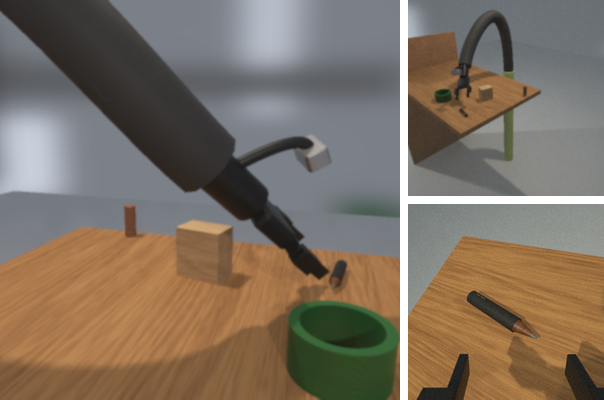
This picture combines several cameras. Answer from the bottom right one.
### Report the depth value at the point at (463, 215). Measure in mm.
2036 millimetres

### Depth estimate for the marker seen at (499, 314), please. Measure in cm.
19.4 centimetres

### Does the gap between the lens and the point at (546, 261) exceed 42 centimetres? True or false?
false

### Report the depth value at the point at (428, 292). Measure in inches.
10.5 inches

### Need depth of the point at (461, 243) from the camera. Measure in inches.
11.7 inches

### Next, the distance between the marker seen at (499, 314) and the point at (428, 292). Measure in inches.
5.2 inches

